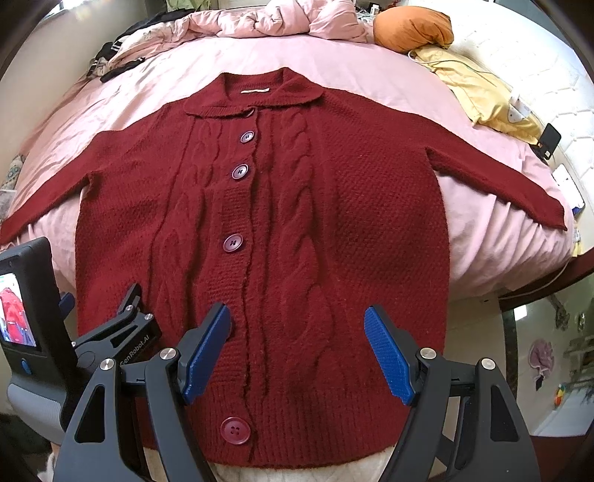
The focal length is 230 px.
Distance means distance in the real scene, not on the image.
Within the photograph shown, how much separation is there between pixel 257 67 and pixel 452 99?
57.5 centimetres

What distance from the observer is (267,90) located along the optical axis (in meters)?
0.37

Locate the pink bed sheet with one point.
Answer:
(500, 237)

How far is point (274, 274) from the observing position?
20.0 cm

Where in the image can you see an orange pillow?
[411, 30]

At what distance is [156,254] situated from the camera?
195 mm

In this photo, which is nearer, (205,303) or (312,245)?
(205,303)

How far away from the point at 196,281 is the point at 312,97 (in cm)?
35.1

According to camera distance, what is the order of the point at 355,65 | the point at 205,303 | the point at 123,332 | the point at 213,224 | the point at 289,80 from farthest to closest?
the point at 355,65 → the point at 289,80 → the point at 213,224 → the point at 205,303 → the point at 123,332

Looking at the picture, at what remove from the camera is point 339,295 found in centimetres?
20.0

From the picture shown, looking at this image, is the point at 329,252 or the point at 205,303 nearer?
the point at 205,303

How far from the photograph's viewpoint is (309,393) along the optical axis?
0.468ft

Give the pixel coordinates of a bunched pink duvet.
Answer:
(260, 18)

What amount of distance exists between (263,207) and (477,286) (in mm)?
349

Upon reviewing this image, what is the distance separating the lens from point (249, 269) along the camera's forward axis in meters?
0.20

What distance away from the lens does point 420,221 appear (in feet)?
0.80

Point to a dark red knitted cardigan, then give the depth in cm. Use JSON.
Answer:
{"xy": [297, 221], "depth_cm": 22.6}

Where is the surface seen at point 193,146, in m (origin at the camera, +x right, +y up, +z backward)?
(-0.154, 0.155, -0.297)

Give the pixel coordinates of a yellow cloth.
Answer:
[479,96]

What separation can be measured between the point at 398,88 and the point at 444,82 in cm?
34.5

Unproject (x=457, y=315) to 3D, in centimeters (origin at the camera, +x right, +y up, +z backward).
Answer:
(59.8, -24.8, -65.9)

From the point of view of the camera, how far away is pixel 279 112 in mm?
323
